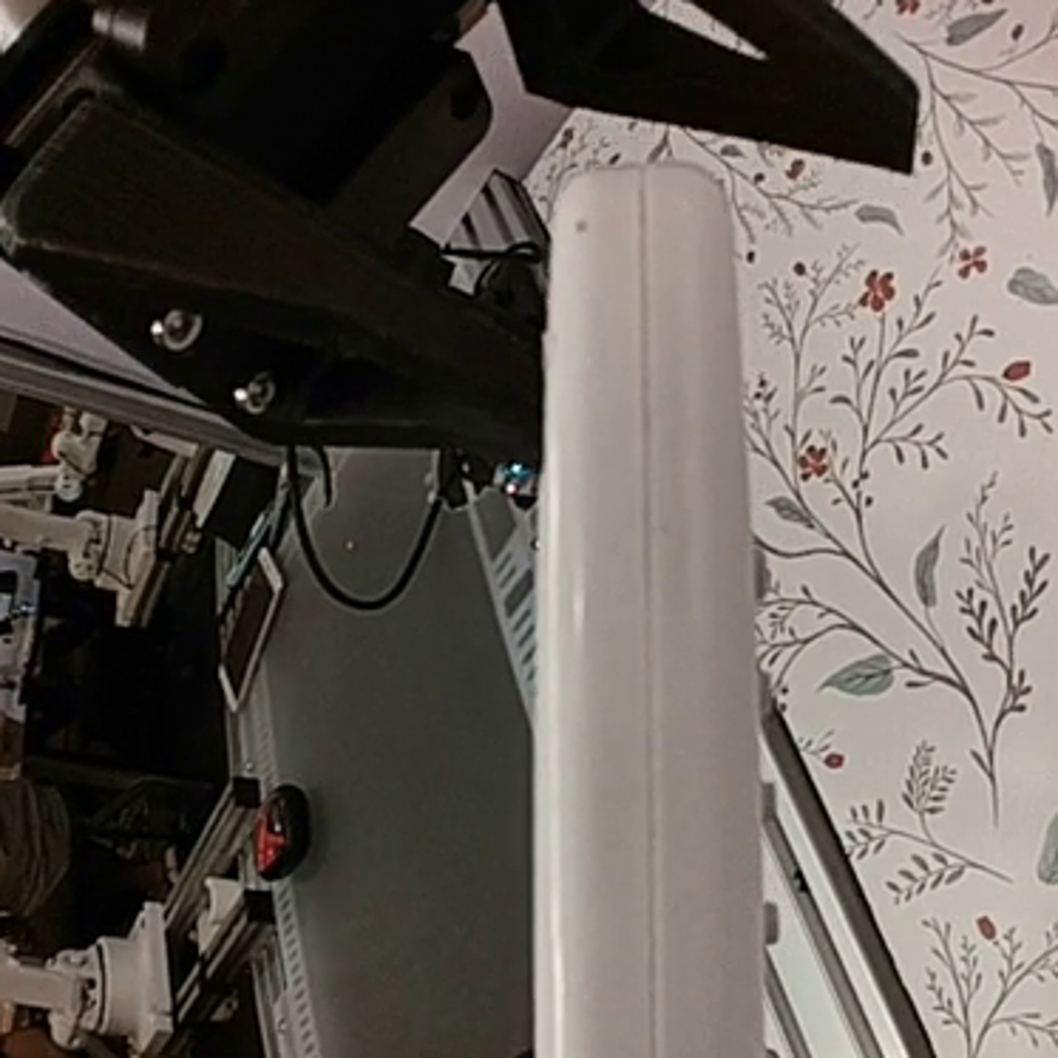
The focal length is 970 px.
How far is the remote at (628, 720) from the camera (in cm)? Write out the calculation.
Actual size ≈ 1.6 cm
Endpoints: (534, 721), (758, 720)
Size in pixels = √((758 − 534)² + (721 − 720)²) = 224 px
Depth = focal length × actual size ÷ size in pixels = 970 × 1.6 ÷ 224 = 6.9 cm
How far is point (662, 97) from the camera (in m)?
0.14
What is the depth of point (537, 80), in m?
0.15
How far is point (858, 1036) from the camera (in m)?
0.31
